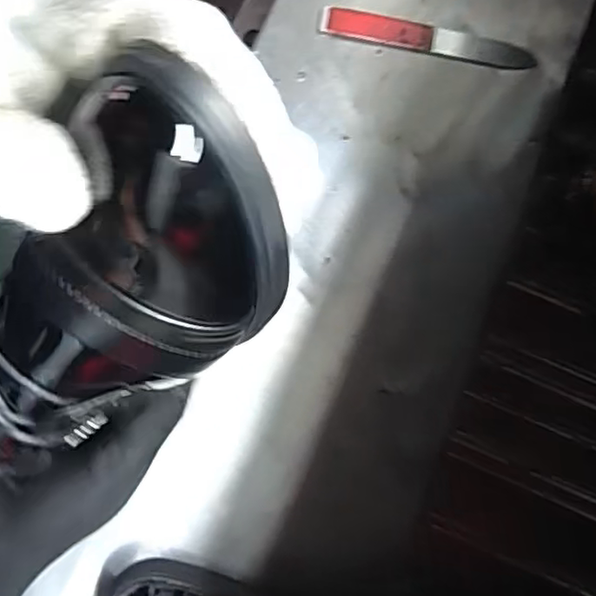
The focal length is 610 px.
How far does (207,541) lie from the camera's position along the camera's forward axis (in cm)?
40.6

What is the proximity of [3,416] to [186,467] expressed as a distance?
20.6cm

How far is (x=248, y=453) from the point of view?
42.2 cm

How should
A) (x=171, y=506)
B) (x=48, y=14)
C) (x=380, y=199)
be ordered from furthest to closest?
(x=380, y=199)
(x=171, y=506)
(x=48, y=14)

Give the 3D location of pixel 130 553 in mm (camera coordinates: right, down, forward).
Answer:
(-114, 169, 402)

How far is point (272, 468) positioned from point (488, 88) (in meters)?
0.328

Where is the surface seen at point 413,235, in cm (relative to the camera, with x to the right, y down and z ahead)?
(8.0, -4.8, 46.2)

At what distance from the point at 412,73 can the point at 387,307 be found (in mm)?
183

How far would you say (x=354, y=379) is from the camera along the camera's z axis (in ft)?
1.451

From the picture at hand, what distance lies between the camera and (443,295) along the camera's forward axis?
17.97 inches

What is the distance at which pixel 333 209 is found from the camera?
1.496 ft

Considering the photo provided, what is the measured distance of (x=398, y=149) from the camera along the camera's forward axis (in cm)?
47.1

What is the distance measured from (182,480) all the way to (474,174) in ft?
1.008

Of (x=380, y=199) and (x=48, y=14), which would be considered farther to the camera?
(x=380, y=199)

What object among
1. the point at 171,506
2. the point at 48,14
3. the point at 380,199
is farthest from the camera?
the point at 380,199

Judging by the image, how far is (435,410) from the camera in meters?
0.440

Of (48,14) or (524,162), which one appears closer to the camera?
(48,14)

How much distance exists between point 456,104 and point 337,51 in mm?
99

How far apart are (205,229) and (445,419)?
28.6 centimetres

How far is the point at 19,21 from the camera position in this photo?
157 millimetres

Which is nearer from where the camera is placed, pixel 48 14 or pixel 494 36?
pixel 48 14

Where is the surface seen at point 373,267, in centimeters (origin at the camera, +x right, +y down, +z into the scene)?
(5.0, -2.4, 45.5)

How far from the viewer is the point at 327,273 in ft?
1.473
